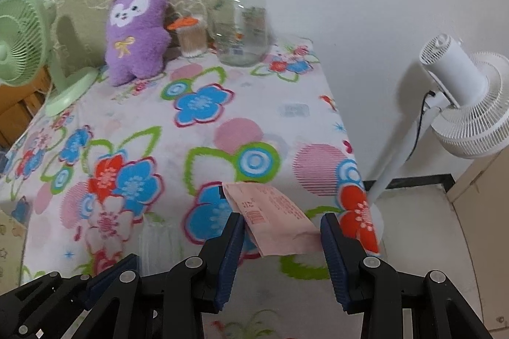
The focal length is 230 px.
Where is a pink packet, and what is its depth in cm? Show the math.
Pixel: (280, 223)
Opposite edges: (249, 231), (295, 204)
Size in pixels = sqrt((295 - 249)^2 + (231 - 204)^2) = 53 px
Real size: about 3.1 cm
Depth = focal length * real size / size in pixels = 230 * 3.1 / 53 = 13.5 cm
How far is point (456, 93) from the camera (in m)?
0.366
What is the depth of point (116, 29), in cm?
27.7
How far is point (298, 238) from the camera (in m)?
0.121
